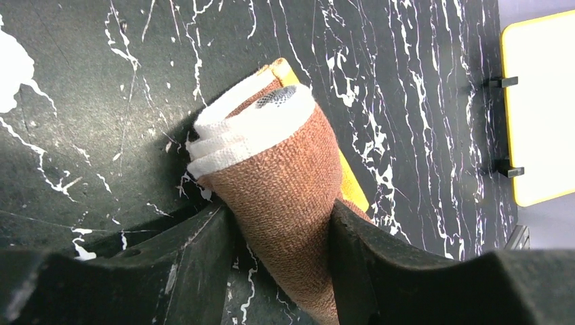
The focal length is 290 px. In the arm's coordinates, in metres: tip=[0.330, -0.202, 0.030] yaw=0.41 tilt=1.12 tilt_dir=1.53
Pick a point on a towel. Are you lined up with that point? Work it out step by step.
Towel: at (264, 152)
Going straight down, the gripper lands at: (256, 200)
Error right in the picture ≈ -0.037 m (measured in the arm's xy plane; from this camera angle, the point appears right of the landing spot)
Error up in the picture ≈ 0.019 m
Picture right, in the arm's axes = (cos(yaw), sin(yaw)) = (cos(0.41), sin(0.41)) = (0.917, 0.399)
Picture up, in the arm's axes = (-sin(yaw), cos(yaw)) = (-0.399, 0.917)
Move = error right × picture right + error up × picture up = -0.037 × (0.917, 0.399) + 0.019 × (-0.399, 0.917) = (-0.042, 0.003) m
Target = tip + move = (0.330, -0.202) + (-0.042, 0.003) = (0.288, -0.199) m
Distance to move = √((-0.042)² + 0.003²) = 0.042 m
Lined up (within 0.02 m)? 0.042 ≥ 0.02, so no
